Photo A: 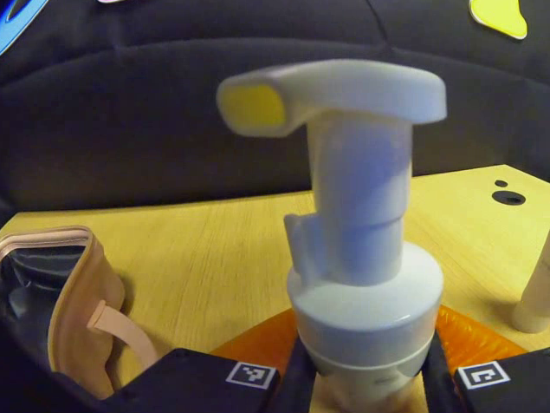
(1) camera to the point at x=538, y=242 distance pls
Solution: About 220 mm.
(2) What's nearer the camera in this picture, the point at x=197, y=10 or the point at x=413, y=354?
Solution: The point at x=413, y=354.
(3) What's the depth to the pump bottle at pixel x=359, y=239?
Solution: About 64 mm.
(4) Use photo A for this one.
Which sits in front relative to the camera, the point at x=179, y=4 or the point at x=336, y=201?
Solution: The point at x=336, y=201.
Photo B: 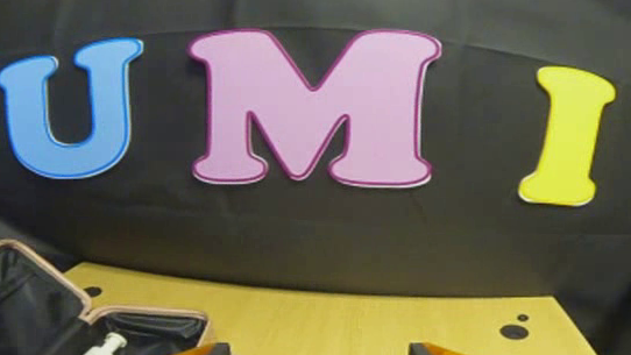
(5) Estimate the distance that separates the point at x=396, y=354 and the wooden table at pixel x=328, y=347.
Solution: About 107 mm.
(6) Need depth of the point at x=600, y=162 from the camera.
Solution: About 486 mm.
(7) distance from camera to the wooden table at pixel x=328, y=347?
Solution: About 479 mm.
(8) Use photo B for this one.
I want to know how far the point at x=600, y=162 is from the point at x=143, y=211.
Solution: About 857 mm.
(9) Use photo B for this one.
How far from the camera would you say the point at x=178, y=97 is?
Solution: About 497 mm.
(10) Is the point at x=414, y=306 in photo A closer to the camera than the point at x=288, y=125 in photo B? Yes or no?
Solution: Yes.
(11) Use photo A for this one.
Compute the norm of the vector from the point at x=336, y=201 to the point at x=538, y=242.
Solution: About 330 mm.
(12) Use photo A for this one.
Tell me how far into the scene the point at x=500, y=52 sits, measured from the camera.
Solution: About 289 mm.
